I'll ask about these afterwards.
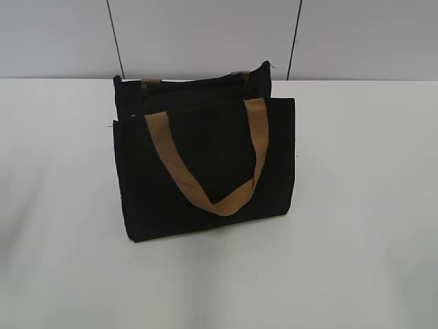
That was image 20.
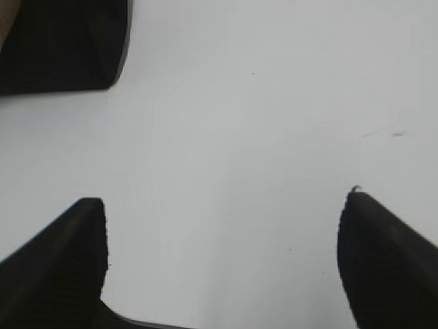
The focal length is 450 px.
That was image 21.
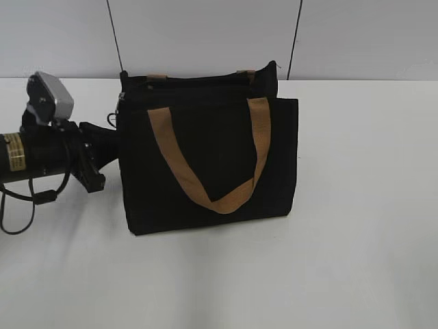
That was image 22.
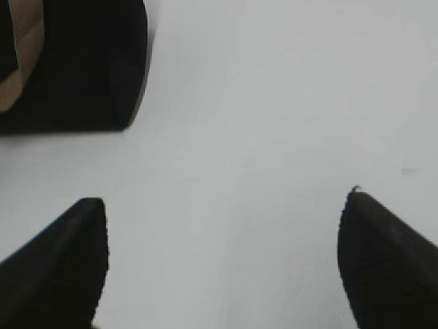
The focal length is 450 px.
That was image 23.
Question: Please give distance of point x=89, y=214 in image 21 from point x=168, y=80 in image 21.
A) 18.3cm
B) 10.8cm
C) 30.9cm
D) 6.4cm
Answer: C

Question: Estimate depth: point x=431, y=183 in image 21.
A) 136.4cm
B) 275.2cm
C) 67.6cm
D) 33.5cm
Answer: D

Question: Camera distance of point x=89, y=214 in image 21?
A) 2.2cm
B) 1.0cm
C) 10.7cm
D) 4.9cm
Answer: C

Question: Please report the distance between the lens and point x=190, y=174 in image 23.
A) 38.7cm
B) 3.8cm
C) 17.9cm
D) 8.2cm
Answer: A

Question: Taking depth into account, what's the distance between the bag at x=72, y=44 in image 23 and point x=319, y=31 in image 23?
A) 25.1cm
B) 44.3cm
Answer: A

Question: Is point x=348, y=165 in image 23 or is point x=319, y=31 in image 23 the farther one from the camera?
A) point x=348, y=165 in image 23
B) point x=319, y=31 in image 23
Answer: B

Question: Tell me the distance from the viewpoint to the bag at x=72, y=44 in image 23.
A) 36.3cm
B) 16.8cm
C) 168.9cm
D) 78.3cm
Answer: A

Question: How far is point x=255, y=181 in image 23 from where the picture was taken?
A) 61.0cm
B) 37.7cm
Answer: B

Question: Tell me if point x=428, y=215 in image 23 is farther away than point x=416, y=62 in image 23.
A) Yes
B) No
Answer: B

